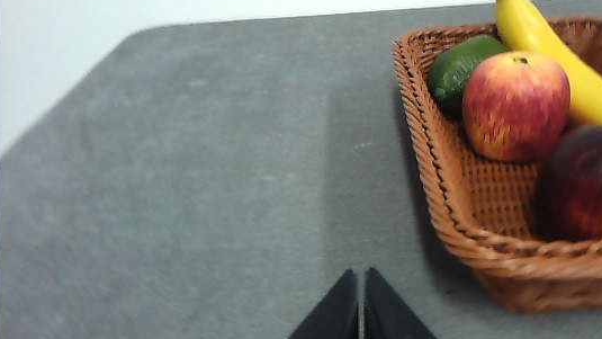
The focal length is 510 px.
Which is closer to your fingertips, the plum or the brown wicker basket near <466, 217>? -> the brown wicker basket
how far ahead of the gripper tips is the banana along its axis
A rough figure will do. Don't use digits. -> twenty-six centimetres
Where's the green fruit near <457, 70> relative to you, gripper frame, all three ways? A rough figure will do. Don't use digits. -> right by seven centimetres / up by zero centimetres / forward by twenty-eight centimetres
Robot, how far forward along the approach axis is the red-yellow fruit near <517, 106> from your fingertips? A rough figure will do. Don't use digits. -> twenty centimetres
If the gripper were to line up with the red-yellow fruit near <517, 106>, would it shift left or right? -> right
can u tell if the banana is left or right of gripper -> right
